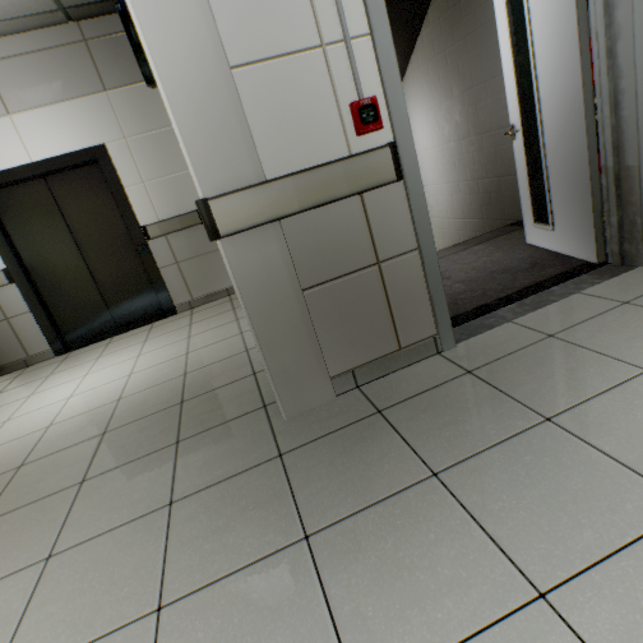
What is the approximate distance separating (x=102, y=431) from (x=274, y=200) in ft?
6.28

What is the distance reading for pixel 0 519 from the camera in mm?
2054

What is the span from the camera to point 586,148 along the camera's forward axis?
2547 mm

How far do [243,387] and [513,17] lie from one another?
129 inches

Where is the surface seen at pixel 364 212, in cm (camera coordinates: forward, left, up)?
(200, -21, 54)

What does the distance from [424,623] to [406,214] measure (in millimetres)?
1660

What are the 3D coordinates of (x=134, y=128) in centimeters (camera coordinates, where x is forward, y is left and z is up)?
(463, 213, 221)

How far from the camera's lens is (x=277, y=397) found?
2090mm

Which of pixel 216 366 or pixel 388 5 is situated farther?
pixel 388 5

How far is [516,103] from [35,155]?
4839mm

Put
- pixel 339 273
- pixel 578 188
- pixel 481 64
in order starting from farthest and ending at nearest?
pixel 481 64 > pixel 578 188 > pixel 339 273

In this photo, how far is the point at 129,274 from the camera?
5.11m

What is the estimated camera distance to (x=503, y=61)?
3192 mm

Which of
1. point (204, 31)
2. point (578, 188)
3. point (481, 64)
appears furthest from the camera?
point (481, 64)

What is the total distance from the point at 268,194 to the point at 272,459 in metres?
1.19

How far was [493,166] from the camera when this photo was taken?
463 cm

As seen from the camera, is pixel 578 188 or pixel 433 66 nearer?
pixel 578 188

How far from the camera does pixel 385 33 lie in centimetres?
179

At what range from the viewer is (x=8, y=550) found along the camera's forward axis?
181cm

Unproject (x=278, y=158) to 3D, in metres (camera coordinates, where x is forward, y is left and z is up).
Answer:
(1.83, 0.19, 0.73)

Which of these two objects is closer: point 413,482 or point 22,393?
point 413,482

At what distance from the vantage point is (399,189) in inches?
79.3

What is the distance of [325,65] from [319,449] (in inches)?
66.9
